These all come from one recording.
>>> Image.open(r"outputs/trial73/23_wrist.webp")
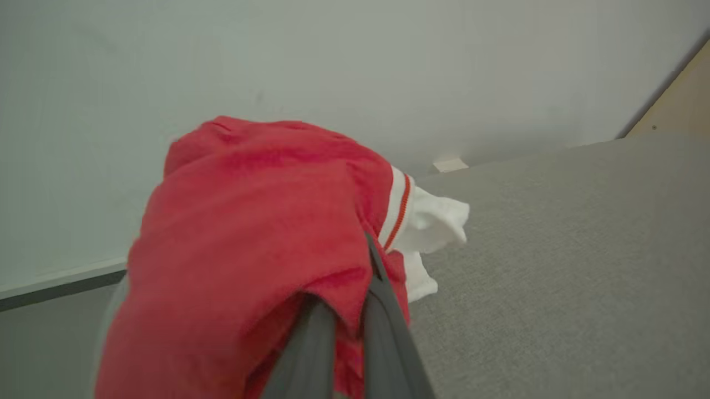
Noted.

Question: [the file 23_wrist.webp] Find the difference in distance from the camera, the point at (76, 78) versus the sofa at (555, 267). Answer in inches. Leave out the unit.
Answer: 3.4

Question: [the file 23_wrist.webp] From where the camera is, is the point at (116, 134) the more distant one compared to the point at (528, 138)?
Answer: No.

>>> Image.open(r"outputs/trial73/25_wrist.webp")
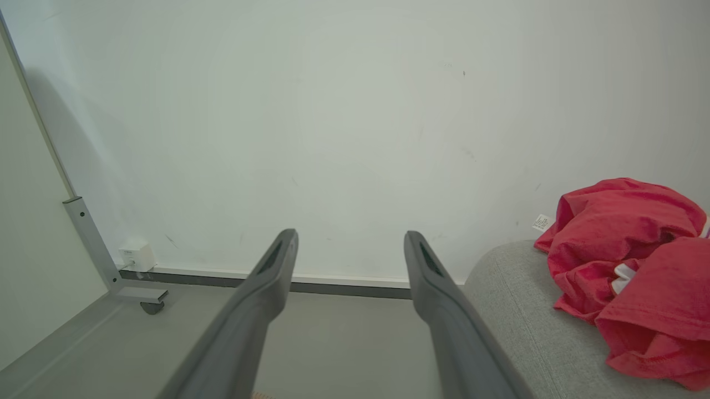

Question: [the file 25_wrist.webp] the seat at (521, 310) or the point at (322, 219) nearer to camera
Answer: seat at (521, 310)

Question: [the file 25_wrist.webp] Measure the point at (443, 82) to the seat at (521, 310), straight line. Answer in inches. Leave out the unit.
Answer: 18.2

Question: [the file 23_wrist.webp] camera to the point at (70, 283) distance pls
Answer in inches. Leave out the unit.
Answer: 18.8

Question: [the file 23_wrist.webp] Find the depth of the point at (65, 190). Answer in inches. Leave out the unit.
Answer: 14.3

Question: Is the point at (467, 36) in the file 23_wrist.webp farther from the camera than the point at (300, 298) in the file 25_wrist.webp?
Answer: No.

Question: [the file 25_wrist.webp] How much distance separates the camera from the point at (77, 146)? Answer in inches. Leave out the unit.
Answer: 31.5

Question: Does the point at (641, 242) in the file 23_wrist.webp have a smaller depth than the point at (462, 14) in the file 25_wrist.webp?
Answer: Yes.

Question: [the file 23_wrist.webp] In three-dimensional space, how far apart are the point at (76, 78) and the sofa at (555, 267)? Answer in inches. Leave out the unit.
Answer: 19.5

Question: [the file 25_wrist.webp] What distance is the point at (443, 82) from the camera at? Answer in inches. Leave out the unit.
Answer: 21.9

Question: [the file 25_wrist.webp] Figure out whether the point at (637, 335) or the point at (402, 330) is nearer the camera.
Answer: point at (637, 335)

